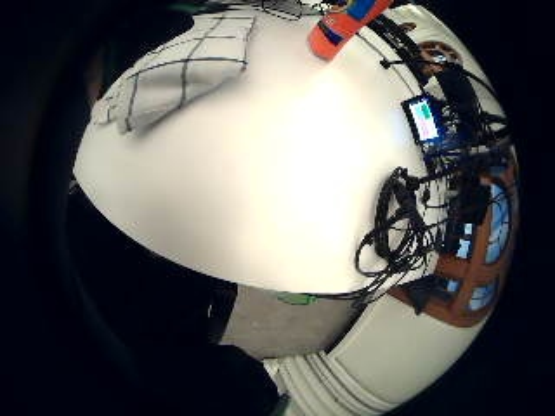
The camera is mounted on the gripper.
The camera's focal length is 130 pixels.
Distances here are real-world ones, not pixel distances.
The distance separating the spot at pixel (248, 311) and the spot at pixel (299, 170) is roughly 1.288 m.
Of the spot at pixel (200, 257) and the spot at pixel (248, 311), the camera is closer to the spot at pixel (200, 257).
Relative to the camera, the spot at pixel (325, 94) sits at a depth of 0.145 m.
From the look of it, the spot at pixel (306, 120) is 0.136 m from the camera.
